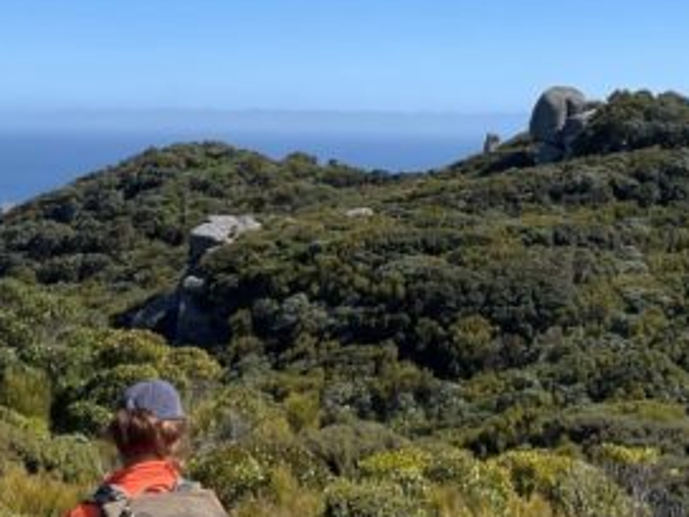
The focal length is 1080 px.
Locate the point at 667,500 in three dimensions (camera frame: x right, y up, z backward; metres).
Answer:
(4.27, -3.22, -13.84)

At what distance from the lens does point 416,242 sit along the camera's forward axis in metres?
35.2

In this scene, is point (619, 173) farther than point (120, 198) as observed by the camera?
No

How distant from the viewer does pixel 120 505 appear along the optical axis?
276 centimetres

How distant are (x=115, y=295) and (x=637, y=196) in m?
19.9

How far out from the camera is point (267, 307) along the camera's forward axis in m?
32.1

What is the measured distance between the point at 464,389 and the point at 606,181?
18.6 meters

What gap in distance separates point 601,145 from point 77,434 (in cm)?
4237

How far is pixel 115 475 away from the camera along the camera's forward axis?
2984mm

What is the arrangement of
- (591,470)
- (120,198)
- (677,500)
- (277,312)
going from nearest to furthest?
(591,470) < (677,500) < (277,312) < (120,198)

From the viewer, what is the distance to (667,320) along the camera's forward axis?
97.4 ft

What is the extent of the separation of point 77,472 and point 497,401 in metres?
19.0

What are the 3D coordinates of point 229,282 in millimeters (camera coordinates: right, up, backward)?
(-3380, -731, -33772)

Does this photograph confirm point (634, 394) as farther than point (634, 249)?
No

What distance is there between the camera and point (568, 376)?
87.9ft

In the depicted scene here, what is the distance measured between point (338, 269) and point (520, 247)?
606 cm

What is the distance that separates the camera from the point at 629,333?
29319 millimetres

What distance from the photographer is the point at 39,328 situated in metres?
14.1

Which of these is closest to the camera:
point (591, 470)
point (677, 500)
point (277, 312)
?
point (591, 470)

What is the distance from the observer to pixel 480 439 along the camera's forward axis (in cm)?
2099

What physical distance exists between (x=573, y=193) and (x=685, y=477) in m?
27.5

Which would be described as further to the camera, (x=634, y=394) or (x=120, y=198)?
(x=120, y=198)

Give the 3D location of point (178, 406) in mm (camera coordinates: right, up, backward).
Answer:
(-445, -409, -3090)
